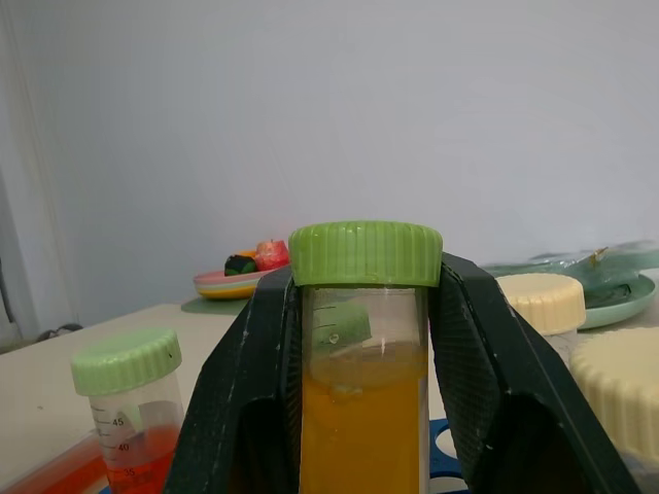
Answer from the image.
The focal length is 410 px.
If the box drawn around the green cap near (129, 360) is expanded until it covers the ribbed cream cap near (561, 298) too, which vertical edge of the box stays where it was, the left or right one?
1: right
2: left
2

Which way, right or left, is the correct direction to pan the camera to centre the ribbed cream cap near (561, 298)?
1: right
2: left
1

